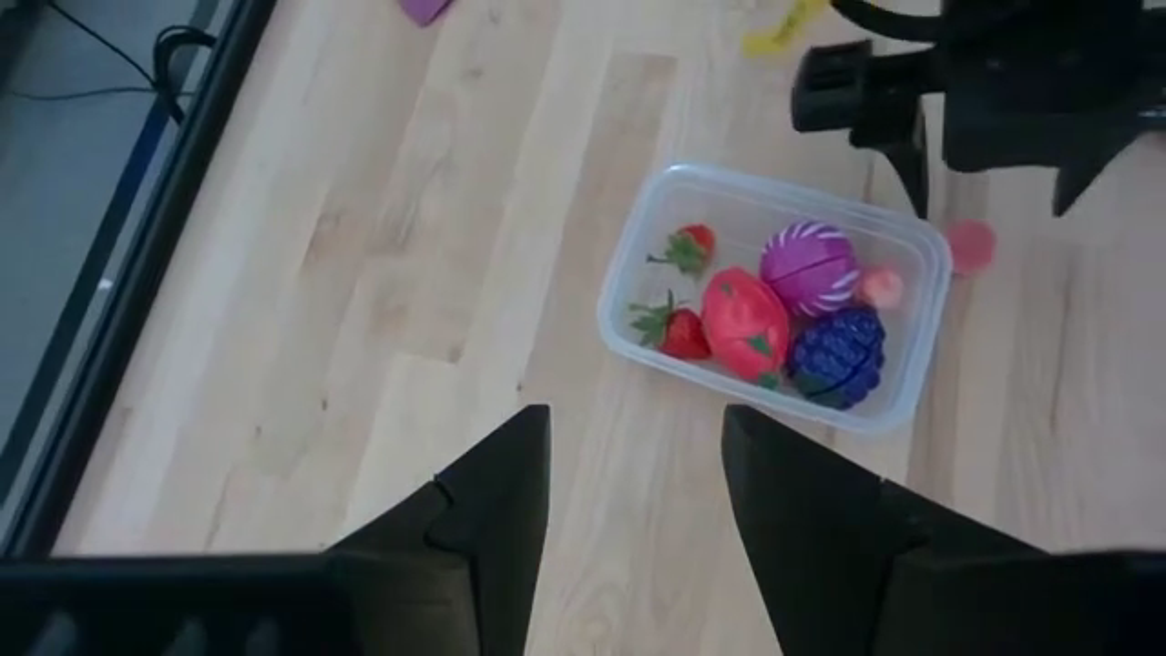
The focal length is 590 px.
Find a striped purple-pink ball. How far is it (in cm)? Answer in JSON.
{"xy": [811, 266], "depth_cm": 32.2}
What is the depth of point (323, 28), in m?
0.479
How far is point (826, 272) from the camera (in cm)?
31.9
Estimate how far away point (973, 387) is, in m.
0.340
